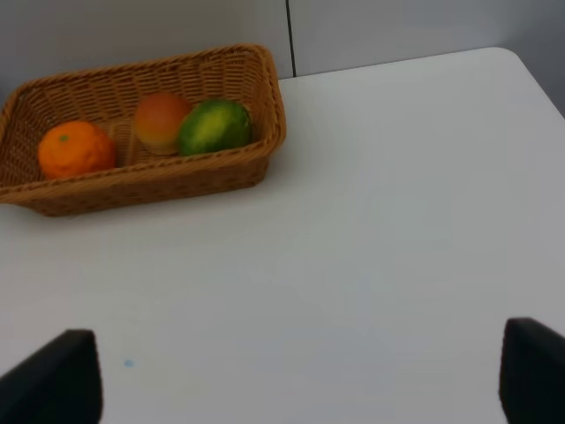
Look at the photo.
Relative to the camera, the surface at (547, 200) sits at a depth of 484 millimetres.
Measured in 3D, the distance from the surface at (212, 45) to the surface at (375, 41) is 194 millimetres.
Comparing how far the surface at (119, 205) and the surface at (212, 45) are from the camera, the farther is the surface at (212, 45).
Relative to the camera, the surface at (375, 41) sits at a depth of 641 millimetres.
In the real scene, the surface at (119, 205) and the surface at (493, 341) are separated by 364 millimetres, point to point.
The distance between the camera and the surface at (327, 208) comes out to 512 millimetres.
